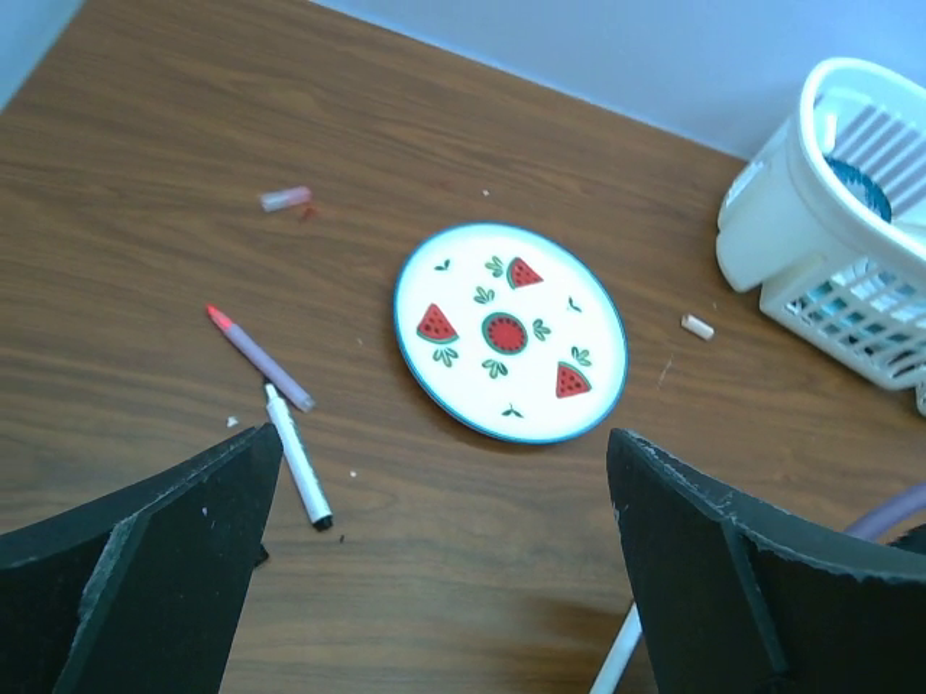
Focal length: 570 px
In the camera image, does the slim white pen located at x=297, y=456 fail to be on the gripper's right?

Yes

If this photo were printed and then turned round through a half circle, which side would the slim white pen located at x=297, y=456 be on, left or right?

Right

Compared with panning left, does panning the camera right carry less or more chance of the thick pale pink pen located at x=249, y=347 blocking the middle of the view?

Less

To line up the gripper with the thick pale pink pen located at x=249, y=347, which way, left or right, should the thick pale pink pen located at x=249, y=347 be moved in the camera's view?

Right

